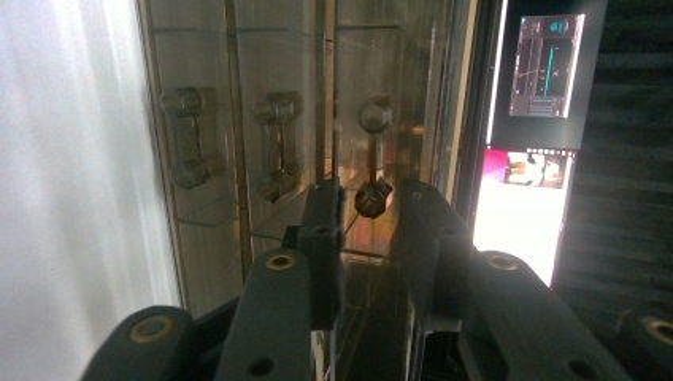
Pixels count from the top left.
Q1. Give me the depth of the small metal dumbbell-shaped handle @ (373, 159).
A1. approximately 3.8 inches

Q2. What's the camera's distance to the spot at (38, 316)?
A2. approximately 3.9 inches

Q3. Guess how far the spot at (192, 208) is from the lens.
A3. approximately 5.3 inches

Q4. Could you estimate how far the spot at (262, 284) is from the camera?
A4. approximately 2.4 inches

Q5. Taking depth into account, what's the distance between the spot at (65, 50) and the small metal dumbbell-shaped handle @ (373, 159)?
A5. approximately 3.6 inches

